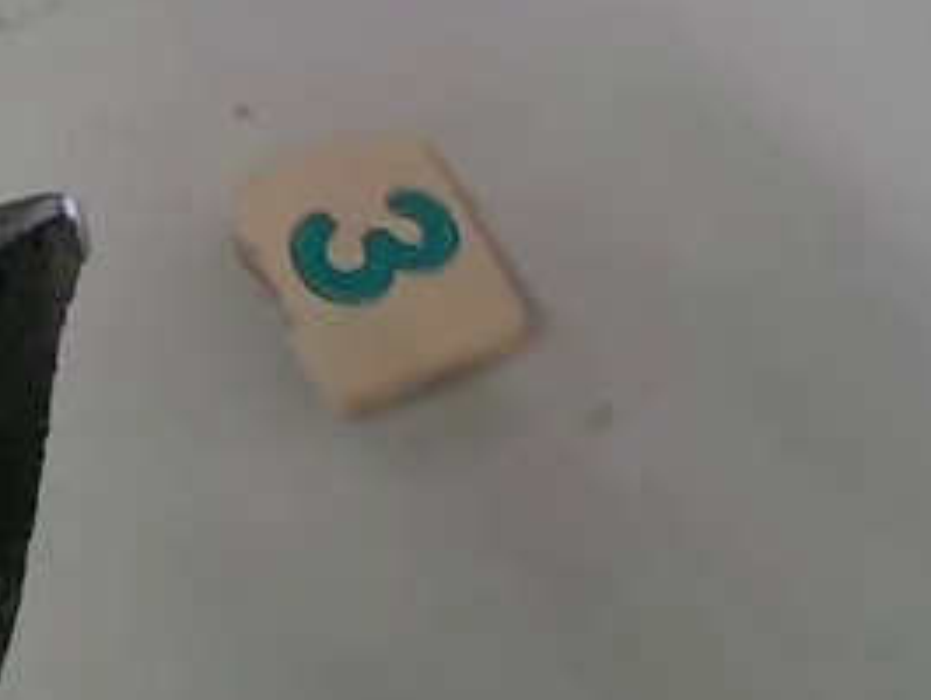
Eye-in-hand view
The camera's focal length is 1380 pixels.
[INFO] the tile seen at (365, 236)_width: 2.7cm
